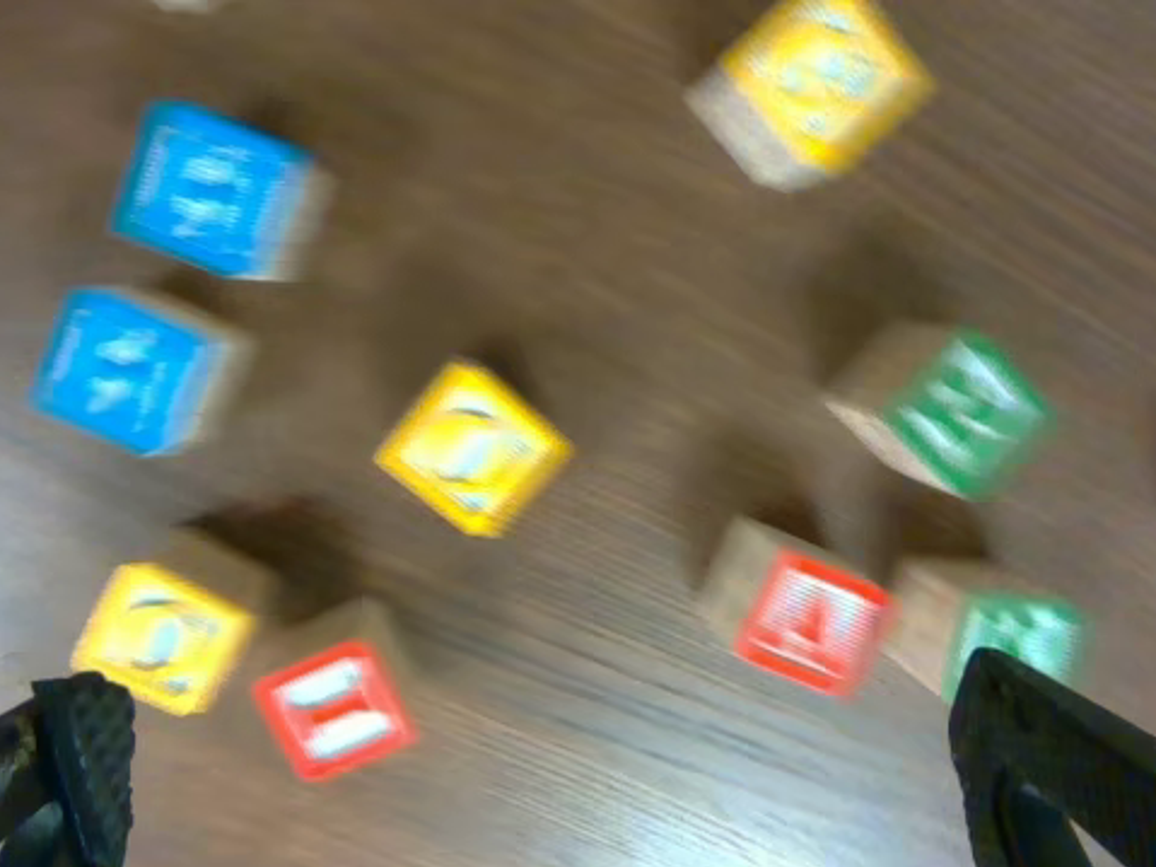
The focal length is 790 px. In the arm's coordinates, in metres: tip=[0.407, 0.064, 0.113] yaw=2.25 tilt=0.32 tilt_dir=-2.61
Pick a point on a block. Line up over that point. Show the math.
Block: at (471, 450)
Where the gripper would land: (495, 524)
Error right in the picture ≈ -0.005 m
Error up in the picture ≈ 0.017 m
Picture right, in the arm's axes = (cos(yaw), sin(yaw)) = (cos(2.25), sin(2.25)) = (-0.628, 0.778)
Picture up, in the arm's axes = (-sin(yaw), cos(yaw)) = (-0.778, -0.628)
Move = error right · picture right + error up · picture up = -0.005 · (-0.628, 0.778) + 0.017 · (-0.778, -0.628) = (-0.010, -0.015) m
Goal = tip + move = (0.407, 0.064) + (-0.010, -0.015) = (0.397, 0.049) m
Length of the move = √((-0.010)² + (-0.015)²) = 0.018 m
Lined up before the move (within 0.02 m)? 0.018 < 0.02, so yes
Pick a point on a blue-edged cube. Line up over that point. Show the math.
Blue-edged cube: at (143, 365)
Where the gripper would land: (495, 524)
Error right in the picture ≈ -0.079 m
Error up in the picture ≈ 0.037 m
Picture right, in the arm's axes = (cos(yaw), sin(yaw)) = (cos(2.25), sin(2.25)) = (-0.628, 0.778)
Picture up, in the arm's axes = (-sin(yaw), cos(yaw)) = (-0.778, -0.628)
Move = error right · picture right + error up · picture up = -0.079 · (-0.628, 0.778) + 0.037 · (-0.778, -0.628) = (0.021, -0.085) m
Goal = tip + move = (0.407, 0.064) + (0.021, -0.085) = (0.428, -0.021) m
Length of the move = √(0.021² + (-0.085)²) = 0.088 m
Lined up before the move (within 0.02 m)? 0.088 ≥ 0.02, so no
